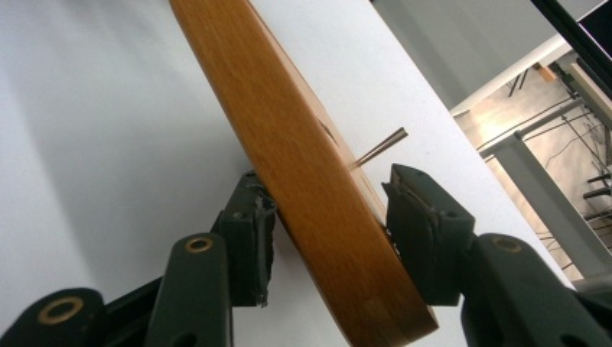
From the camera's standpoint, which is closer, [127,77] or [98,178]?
[98,178]

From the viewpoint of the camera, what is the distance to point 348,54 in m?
0.36

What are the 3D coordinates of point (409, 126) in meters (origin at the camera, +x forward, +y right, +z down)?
(0.359, 0.119, -0.053)

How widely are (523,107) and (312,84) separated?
12.588ft

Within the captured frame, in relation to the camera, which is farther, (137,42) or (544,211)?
(544,211)

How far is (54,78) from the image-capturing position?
0.533ft

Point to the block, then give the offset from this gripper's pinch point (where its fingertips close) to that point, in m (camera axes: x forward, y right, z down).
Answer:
(289, 145), offset (-0.027, -0.013, -0.014)

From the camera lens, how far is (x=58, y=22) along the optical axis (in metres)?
0.18

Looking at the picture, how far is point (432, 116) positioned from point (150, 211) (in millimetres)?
362

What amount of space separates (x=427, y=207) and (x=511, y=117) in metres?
3.43

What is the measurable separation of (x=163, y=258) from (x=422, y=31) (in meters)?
1.78

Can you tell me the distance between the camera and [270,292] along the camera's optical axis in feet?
0.57

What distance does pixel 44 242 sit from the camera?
5.10 inches

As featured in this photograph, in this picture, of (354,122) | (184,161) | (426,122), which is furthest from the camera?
(426,122)

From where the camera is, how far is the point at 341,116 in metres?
0.29

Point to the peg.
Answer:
(378, 148)

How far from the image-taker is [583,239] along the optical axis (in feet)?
4.83

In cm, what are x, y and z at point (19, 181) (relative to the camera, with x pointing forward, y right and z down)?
(13.4, -12.3, 0.4)

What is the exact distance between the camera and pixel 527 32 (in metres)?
1.34
